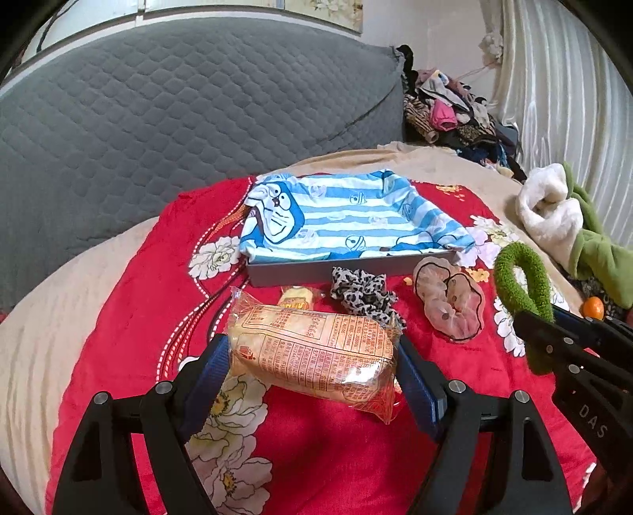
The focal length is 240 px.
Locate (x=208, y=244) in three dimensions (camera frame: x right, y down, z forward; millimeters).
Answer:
(-176, -44, 383)

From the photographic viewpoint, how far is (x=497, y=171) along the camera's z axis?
106.6 centimetres

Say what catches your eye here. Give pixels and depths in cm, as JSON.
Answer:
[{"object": "leopard scrunchie", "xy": [362, 293], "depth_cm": 25.7}, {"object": "grey tray", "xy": [317, 271], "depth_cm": 31.5}, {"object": "sheer pink scrunchie", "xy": [451, 301], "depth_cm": 26.6}, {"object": "blue striped cartoon cloth", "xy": [336, 218], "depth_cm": 43.8}, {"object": "wrapped orange snack pack", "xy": [313, 353], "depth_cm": 10.3}, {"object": "grey quilted headboard", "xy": [158, 119], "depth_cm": 44.0}]

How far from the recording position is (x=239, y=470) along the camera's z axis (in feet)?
0.50

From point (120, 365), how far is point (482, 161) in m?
1.64

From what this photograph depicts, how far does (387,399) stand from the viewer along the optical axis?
0.10 m

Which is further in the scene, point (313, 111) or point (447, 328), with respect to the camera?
point (313, 111)

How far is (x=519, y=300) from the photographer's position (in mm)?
112

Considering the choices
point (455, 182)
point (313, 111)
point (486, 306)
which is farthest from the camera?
point (313, 111)

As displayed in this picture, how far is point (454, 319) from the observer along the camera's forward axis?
0.799 ft

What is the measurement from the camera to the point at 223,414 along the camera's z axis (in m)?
0.20

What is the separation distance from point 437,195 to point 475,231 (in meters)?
0.19

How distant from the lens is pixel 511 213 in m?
0.56

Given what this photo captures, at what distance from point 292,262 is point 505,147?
5.952ft

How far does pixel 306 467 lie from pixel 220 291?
239 millimetres

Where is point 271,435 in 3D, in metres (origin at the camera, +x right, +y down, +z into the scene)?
(-0.038, 0.150, 0.184)

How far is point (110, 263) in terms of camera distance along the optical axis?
37.7cm

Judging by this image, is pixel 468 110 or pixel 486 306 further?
pixel 468 110
